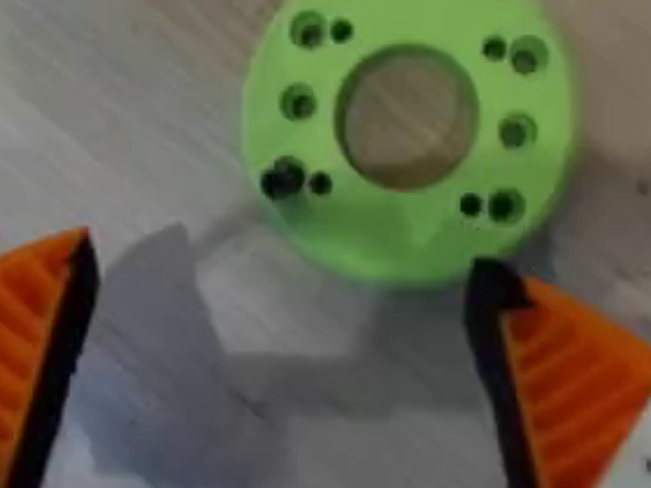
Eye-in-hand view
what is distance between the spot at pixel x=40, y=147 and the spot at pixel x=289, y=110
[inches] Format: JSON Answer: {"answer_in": 3.1}
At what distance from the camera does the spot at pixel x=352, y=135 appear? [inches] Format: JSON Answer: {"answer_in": 9.6}
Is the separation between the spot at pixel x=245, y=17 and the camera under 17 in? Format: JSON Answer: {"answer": true}
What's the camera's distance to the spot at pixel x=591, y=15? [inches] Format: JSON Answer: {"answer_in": 9.4}
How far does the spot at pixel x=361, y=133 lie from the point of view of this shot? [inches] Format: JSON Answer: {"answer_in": 9.6}
